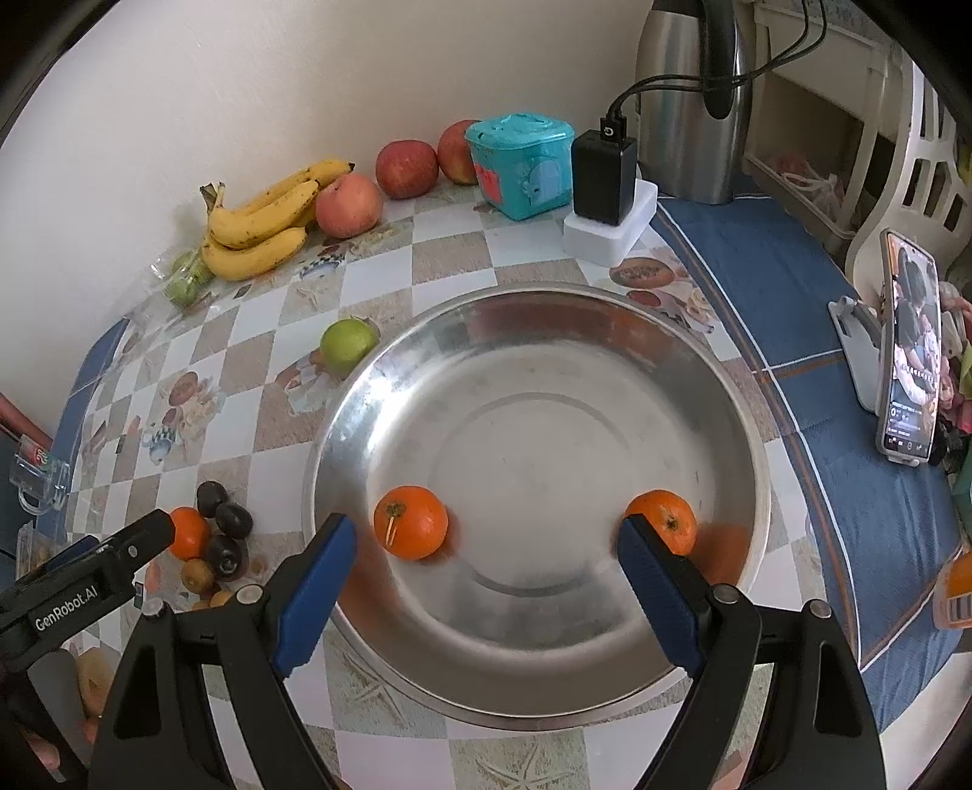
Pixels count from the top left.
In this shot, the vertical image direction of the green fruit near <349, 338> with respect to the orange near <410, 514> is up.
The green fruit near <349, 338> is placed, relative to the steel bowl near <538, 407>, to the left in this shot.
